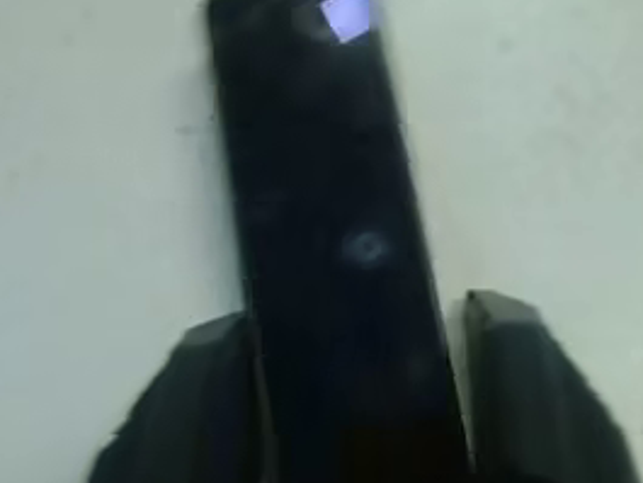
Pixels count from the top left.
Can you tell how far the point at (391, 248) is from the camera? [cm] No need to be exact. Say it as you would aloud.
eleven centimetres

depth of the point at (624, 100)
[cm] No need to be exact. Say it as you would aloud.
thirteen centimetres

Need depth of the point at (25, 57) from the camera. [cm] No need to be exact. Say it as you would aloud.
fifteen centimetres

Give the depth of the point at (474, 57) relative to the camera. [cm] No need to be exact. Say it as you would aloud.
thirteen centimetres

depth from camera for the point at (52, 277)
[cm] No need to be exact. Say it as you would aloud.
thirteen centimetres

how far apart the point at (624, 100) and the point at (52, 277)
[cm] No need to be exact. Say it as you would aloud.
eleven centimetres

